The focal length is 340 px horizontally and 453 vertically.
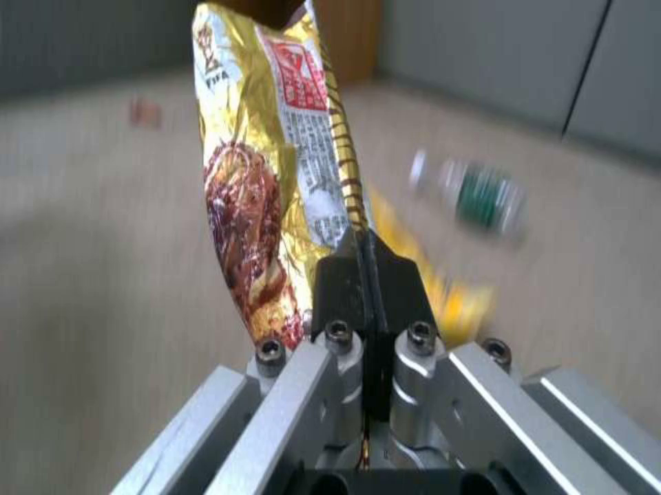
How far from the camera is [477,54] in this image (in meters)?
1.004

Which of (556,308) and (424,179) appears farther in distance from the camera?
(424,179)

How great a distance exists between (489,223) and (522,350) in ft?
0.526

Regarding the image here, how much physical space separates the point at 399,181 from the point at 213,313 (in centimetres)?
30.8

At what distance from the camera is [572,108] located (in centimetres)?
89.4

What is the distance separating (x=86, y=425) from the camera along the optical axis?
25.3 cm

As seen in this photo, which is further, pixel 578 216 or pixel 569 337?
pixel 578 216

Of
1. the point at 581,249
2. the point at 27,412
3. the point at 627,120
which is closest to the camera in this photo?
the point at 27,412

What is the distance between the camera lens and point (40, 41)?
734 millimetres

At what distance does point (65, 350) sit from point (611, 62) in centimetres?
113.3

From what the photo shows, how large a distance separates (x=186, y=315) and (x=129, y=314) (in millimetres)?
52

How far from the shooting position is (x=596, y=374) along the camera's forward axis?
1.060 feet

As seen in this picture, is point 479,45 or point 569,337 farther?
point 479,45

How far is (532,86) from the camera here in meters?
0.940

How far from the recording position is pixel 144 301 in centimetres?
32.8

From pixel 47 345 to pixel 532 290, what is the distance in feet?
1.607

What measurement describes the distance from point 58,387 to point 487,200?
49.0 centimetres

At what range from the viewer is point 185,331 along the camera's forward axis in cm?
31.2

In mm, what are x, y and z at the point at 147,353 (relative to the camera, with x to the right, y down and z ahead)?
(-162, 70, 294)

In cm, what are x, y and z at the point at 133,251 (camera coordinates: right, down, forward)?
(-21.8, 0.3, 36.6)

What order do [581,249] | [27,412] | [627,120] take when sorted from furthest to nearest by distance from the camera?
1. [627,120]
2. [581,249]
3. [27,412]

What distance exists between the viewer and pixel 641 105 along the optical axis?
81.0 centimetres

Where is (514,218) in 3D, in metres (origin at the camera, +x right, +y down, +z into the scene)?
(0.257, -0.032, 0.470)
